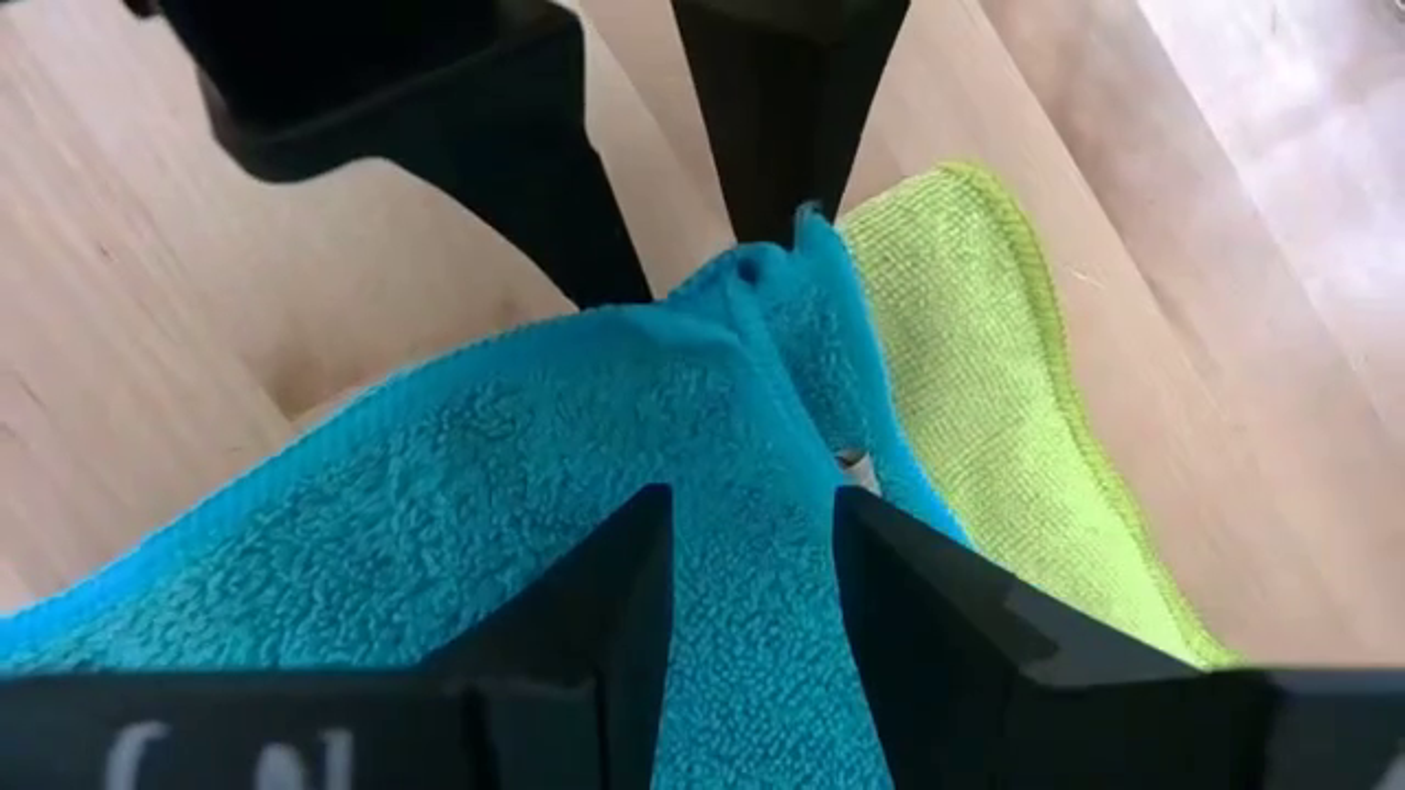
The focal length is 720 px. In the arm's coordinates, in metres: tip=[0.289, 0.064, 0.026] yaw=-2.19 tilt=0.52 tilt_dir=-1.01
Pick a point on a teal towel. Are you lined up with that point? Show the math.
Teal towel: pixel (747, 470)
Going straight down, the gripper lands at: (740, 512)
Offset right in the picture ≈ 0.001 m
Offset up in the picture ≈ 0.007 m
Picture right, in the arm's axes = (cos(yaw), sin(yaw)) = (cos(-2.19), sin(-2.19)) = (-0.580, -0.814)
Picture up, in the arm's axes = (-sin(yaw), cos(yaw)) = (0.814, -0.580)
Move = offset right · picture right + offset up · picture up = 0.001 · (-0.580, -0.814) + 0.007 · (0.814, -0.580) = (0.005, -0.005) m
Target = tip + move = (0.289, 0.064) + (0.005, -0.005) = (0.294, 0.059) m
Distance to move = √(0.005² + (-0.005)²) = 0.007 m
Lined up (within 0.02 m)? 0.007 < 0.02, so yes
